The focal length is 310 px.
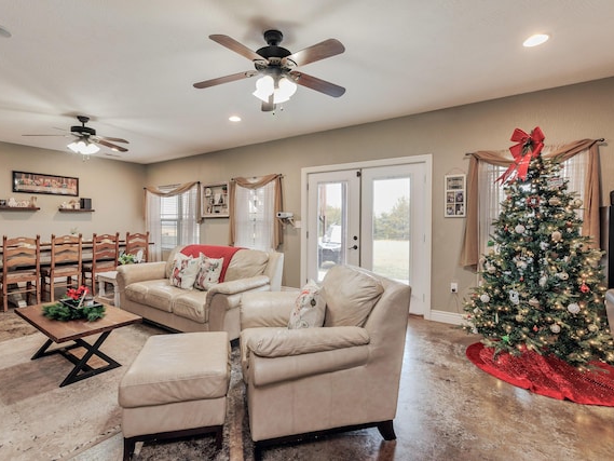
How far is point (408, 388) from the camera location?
2.35 meters

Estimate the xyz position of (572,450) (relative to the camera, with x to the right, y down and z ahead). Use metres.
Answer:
(1.43, 1.19, 1.74)

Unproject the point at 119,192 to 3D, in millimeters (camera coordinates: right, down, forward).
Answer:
(-4156, -836, 6813)

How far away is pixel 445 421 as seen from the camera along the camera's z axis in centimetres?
196

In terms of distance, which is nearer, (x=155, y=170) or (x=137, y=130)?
(x=137, y=130)

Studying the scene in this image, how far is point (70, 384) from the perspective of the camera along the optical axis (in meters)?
2.26

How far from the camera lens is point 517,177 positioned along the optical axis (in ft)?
8.79

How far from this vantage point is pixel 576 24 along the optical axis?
2202 mm

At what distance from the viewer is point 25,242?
4.19m

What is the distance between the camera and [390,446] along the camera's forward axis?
173 centimetres

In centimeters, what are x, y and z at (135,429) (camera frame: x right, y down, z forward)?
(-86, 99, 154)

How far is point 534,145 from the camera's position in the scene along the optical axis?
265cm

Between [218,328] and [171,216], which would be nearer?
[218,328]

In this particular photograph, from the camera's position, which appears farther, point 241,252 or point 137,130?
point 137,130

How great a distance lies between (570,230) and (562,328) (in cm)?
77

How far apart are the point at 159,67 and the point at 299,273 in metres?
3.29

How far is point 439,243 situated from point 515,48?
2.09 m

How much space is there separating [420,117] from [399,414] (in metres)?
3.33

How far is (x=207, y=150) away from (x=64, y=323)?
430 centimetres

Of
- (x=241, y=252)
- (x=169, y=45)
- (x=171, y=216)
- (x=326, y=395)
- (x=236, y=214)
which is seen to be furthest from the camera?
(x=171, y=216)

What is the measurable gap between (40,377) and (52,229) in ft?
15.0

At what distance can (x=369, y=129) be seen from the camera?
4.33m

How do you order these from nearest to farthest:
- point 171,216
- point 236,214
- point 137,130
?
point 137,130 → point 236,214 → point 171,216
